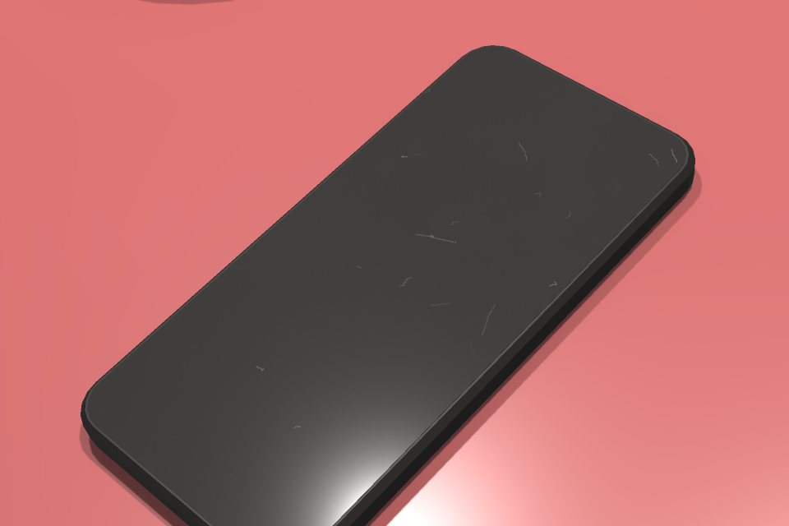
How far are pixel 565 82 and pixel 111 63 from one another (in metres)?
0.126

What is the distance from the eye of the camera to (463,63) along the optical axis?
36.0cm

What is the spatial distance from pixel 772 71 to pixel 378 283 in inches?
4.57

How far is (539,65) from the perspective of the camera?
356 millimetres

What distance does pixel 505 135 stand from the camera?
34.3cm

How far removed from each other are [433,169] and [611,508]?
9.5cm

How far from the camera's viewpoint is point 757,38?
0.363 meters

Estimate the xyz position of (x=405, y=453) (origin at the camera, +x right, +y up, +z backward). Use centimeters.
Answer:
(0.2, -3.9, -29.3)

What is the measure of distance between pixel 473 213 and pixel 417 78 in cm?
5.6

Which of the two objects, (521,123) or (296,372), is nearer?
(296,372)

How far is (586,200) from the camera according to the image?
12.88 inches

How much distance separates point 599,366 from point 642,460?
25 mm

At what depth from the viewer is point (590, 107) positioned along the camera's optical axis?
13.57 inches

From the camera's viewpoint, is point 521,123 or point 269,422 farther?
point 521,123

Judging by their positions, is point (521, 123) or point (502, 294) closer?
point (502, 294)

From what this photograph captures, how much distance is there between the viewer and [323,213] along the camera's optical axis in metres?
0.336

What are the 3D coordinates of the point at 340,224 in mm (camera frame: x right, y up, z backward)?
(-13, 9, -333)

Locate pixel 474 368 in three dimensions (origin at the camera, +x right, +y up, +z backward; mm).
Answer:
(17, -22, -303)

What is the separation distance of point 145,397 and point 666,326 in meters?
0.115

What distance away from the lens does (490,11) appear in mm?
382

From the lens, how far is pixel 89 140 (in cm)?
37.3
